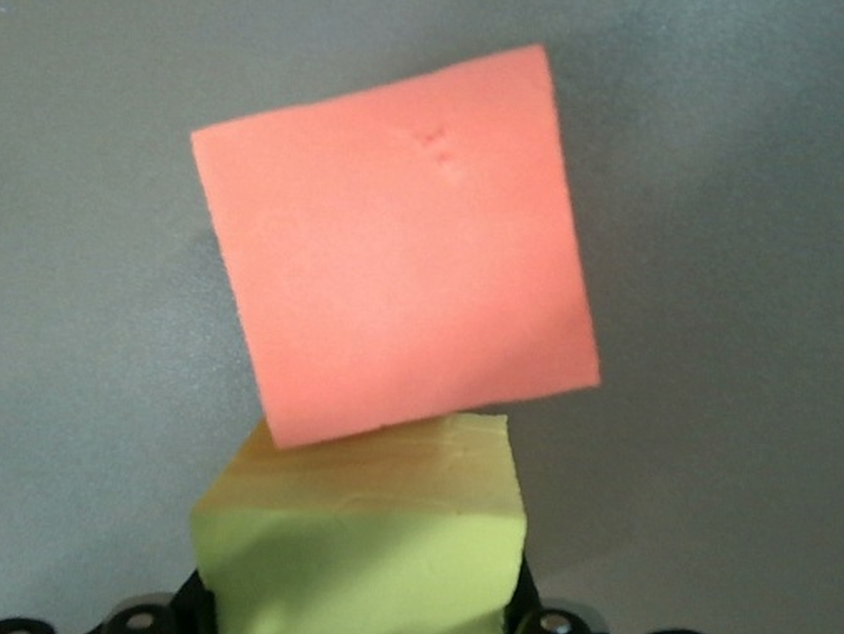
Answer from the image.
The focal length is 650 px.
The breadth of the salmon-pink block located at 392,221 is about 6.0 centimeters.
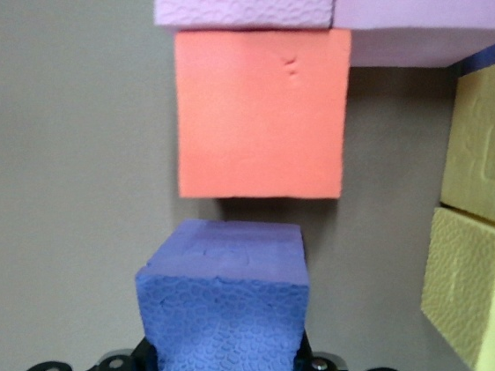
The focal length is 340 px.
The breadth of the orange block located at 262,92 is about 6.0 centimeters.
